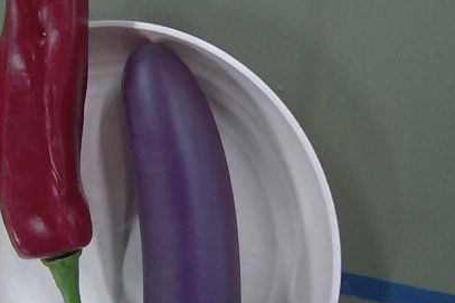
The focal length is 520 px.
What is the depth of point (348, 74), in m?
0.229
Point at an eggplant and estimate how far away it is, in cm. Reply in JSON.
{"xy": [183, 187], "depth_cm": 20.2}
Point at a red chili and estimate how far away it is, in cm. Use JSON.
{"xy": [39, 66], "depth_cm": 20.1}
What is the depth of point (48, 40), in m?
0.199
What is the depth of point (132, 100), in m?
0.208
